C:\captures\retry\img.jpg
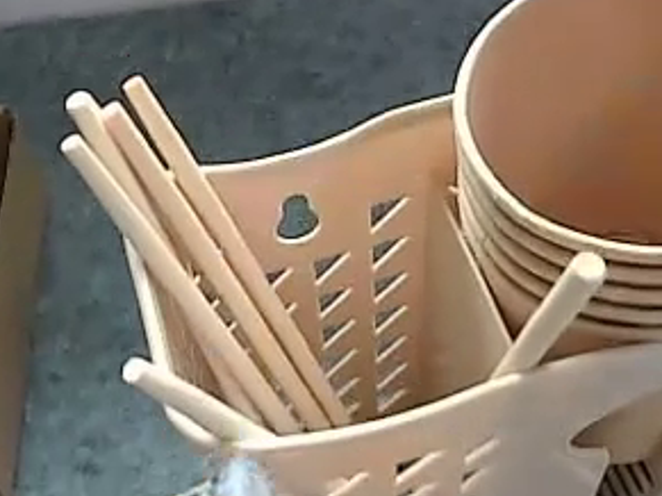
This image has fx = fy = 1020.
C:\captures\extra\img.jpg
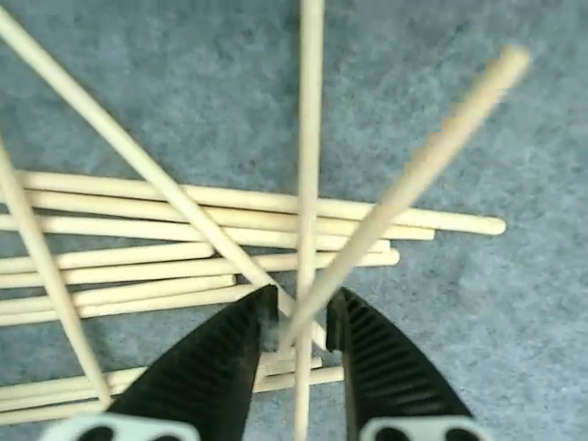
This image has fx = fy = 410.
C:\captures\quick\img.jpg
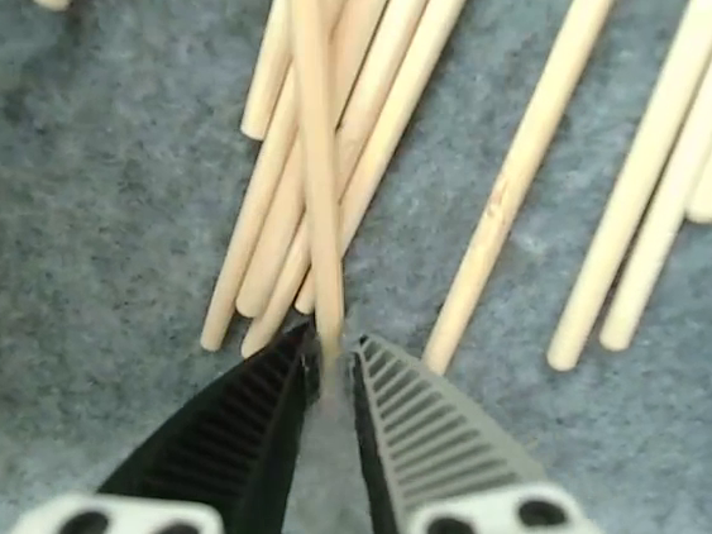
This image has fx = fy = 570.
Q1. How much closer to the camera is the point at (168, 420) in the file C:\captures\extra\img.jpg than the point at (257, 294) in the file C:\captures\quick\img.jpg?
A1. 0.037 m

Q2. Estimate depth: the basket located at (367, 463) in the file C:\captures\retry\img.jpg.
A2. about 0.198 m

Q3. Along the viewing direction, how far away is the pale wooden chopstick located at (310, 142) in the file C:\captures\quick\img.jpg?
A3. about 0.099 m

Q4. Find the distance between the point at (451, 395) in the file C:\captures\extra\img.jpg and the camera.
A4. about 0.083 m

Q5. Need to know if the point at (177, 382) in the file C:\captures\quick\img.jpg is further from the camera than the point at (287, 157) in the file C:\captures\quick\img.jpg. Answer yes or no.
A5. yes

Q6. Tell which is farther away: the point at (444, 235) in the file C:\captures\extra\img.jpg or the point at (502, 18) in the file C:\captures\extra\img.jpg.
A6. the point at (444, 235) in the file C:\captures\extra\img.jpg

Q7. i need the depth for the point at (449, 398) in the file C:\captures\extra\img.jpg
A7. about 0.083 m

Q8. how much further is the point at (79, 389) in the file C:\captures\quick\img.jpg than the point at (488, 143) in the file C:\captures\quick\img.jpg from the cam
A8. about 0.029 m

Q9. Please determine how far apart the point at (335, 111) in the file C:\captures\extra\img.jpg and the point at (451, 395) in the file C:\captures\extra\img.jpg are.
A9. about 0.077 m

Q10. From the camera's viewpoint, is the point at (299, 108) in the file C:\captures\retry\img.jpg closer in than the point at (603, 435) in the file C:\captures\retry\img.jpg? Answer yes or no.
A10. no

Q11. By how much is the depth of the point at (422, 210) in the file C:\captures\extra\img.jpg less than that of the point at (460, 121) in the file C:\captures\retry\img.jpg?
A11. 0.062 m

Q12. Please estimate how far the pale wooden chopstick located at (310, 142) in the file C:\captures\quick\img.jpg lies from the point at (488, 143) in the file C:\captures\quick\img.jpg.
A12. about 0.032 m

